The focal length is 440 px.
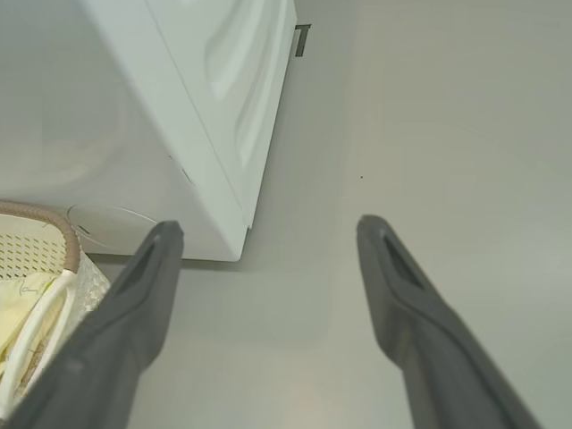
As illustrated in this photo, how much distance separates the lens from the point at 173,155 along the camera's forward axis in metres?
0.32

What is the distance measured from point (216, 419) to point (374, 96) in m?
0.44

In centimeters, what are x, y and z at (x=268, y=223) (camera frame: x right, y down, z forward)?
(-2.0, 1.1, 52.0)

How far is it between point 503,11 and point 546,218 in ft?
1.19

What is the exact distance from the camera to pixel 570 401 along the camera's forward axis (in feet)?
1.24

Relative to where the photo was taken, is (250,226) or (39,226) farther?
(250,226)

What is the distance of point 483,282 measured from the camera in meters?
0.44

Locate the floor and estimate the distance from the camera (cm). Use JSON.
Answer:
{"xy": [548, 166], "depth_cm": 49.6}

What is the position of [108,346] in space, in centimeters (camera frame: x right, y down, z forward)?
(-2.9, 2.2, 7.4)

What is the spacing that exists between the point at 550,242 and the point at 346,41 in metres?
0.41

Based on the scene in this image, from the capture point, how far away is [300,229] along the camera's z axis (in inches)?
20.01

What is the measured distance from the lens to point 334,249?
19.18 inches

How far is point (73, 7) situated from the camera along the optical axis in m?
0.21

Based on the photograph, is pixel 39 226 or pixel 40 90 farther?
pixel 39 226

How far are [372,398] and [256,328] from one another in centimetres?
12.6

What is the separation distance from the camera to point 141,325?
8.1cm

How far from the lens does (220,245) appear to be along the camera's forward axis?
1.441 feet

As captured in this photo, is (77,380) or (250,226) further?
(250,226)
